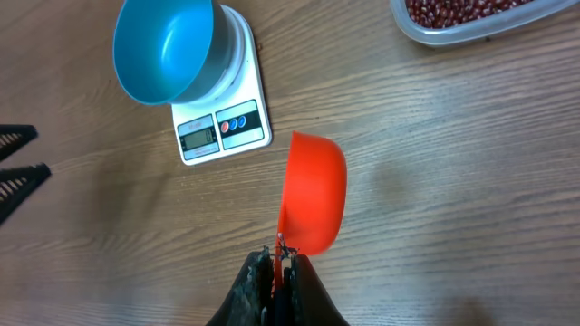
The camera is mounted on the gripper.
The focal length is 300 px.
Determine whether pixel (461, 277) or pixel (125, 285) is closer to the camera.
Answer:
Pixel (461, 277)
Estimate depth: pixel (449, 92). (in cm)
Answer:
About 31.1cm
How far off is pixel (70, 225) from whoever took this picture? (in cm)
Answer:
About 58.5cm
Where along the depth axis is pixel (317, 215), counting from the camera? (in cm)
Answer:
About 12.3cm
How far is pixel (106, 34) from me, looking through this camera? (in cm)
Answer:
About 55.7cm
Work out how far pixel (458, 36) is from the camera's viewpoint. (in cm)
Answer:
About 25.0cm
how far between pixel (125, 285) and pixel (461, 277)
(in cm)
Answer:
About 52.0cm
